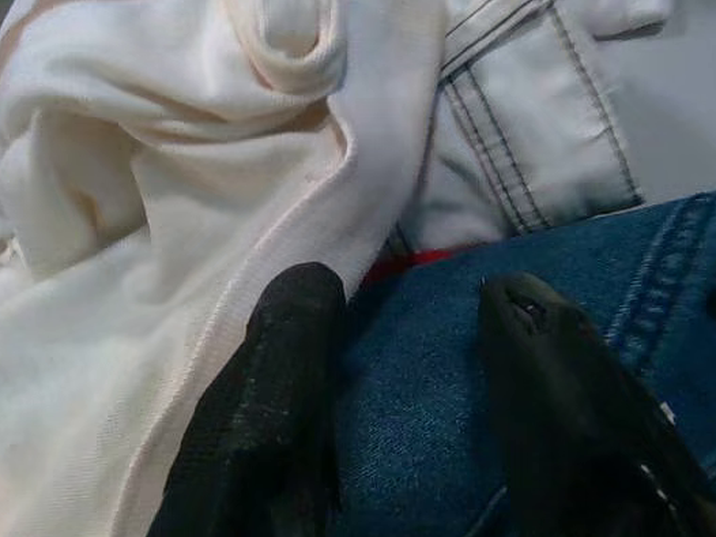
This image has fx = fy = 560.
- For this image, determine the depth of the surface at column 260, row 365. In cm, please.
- I'd say 6.9cm.
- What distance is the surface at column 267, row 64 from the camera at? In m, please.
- Estimated at 0.124m.
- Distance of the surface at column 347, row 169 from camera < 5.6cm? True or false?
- false
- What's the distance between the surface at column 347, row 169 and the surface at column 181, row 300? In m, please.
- Somewhere around 0.057m.
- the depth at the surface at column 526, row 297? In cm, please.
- Roughly 8.9cm from the viewpoint.
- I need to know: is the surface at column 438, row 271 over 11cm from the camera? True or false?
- true
